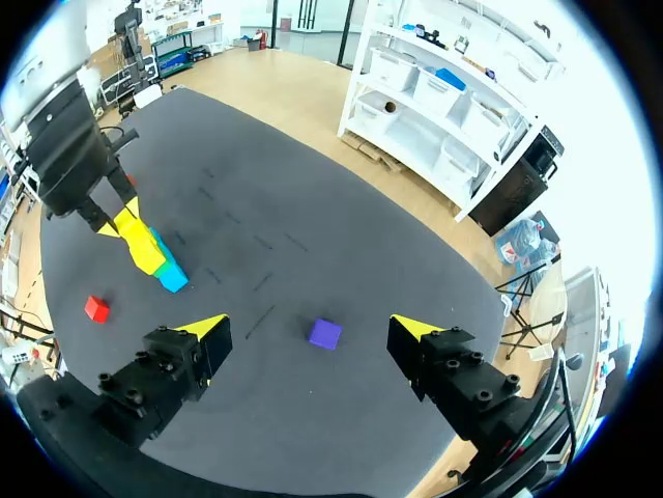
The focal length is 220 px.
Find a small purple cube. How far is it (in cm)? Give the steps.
Position in the image: (325, 332)
Edge pixels: (312, 329), (338, 339)
Span in the image = √((338 - 312)² + (339 - 329)²) = 28 px
True span ≈ 3.1 cm
Depth = focal length × true span / span in the image = 220 × 3.1 / 28 = 24.4 cm
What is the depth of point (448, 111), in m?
0.927
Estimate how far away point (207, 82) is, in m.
1.904
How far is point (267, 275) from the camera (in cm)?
28.9
